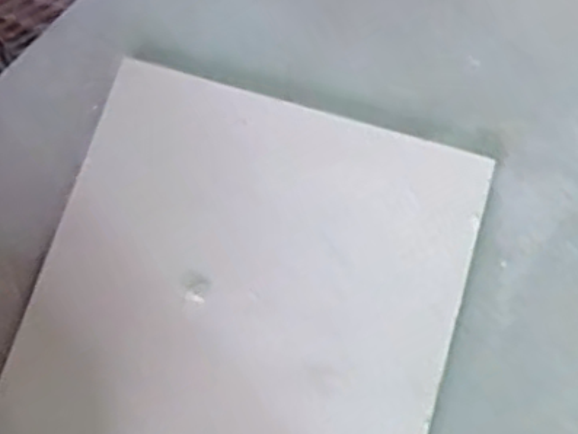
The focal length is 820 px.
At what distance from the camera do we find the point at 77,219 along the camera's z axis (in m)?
0.31

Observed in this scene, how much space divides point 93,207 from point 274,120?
0.08 meters

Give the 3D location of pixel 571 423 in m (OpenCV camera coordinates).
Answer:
(0.104, 0.076, 0.294)

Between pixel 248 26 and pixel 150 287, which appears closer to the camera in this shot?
pixel 150 287

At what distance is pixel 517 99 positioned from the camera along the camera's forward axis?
13.23 inches

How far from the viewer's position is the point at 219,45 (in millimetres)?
343

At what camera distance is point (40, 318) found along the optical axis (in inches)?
11.71

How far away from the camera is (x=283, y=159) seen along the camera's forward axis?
1.047ft

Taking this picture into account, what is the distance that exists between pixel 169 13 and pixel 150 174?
7.3 centimetres

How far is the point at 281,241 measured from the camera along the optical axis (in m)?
0.31

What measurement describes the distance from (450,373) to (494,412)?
0.02 metres

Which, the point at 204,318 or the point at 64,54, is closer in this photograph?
the point at 204,318

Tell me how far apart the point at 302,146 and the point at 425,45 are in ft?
0.23

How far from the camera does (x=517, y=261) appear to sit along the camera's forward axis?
314 millimetres

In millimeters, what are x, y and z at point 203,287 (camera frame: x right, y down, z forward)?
(-31, 26, 300)

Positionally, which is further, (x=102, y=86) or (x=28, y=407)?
(x=102, y=86)

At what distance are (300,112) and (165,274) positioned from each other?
83mm

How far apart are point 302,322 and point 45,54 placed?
15.2 centimetres

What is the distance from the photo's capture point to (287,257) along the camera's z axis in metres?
0.30

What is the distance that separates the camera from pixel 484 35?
345 mm

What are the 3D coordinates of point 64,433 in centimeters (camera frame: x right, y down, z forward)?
(-7.9, 7.6, 28.3)
